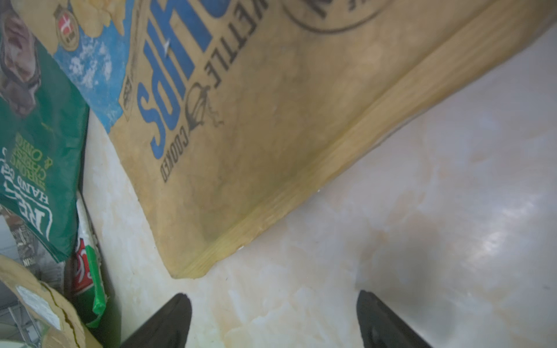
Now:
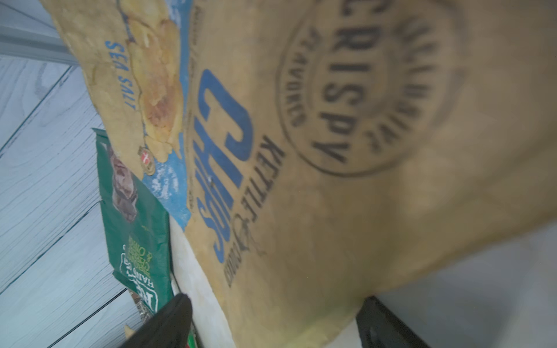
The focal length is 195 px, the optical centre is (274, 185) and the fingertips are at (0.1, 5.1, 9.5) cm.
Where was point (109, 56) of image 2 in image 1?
out of view
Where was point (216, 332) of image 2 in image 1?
[131, 256]
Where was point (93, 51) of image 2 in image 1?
out of view
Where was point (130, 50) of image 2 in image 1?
out of view
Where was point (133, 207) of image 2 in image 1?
[29, 96]
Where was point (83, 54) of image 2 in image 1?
out of view
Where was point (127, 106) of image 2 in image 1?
out of view
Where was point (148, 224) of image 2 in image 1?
[53, 122]
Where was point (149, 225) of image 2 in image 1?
[55, 123]
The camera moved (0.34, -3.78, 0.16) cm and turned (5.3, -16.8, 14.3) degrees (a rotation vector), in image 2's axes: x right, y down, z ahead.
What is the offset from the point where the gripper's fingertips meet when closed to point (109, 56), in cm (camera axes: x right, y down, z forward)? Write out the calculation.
Match in image 1: out of view, so can't triangulate
Estimated depth ≈ 15.1 cm
Right of the camera ≈ -12.8 cm
Down from the camera ≈ -9.3 cm
Offset = (right, down, depth) − fingertips = (-12.8, -9.3, 15.1) − (0.1, 5.1, 9.5) = (-12.9, -14.4, 5.6) cm
Between the fingers? no
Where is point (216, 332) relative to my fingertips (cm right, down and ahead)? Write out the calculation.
Match in image 1: (131, 256)
Lens distortion: small, but non-square pixels can throw off triangulation
Estimated depth ≈ 20.4 cm
Right of the camera ≈ -6.1 cm
Down from the camera ≈ 14.3 cm
Offset = (right, down, depth) − fingertips = (-6.1, 14.3, 20.4) − (0.1, 5.1, 9.5) = (-6.2, 9.2, 10.9) cm
Between the fingers? no
